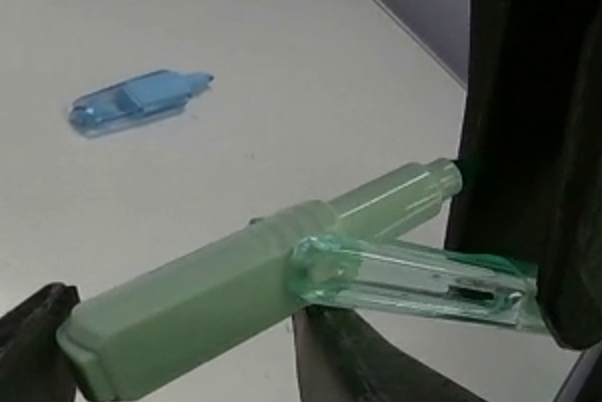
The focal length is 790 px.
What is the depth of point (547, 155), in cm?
16.2
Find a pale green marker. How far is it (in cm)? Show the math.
Position in the image: (183, 313)
Edges: (245, 228), (287, 317)
Apparent size = √((287 - 245)² + (317 - 228)²) = 98 px
True size ≈ 1.6 cm
Depth = focal length · true size / apparent size = 790 · 1.6 / 98 = 12.9 cm
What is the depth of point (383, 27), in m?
0.700
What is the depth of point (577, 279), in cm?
13.4
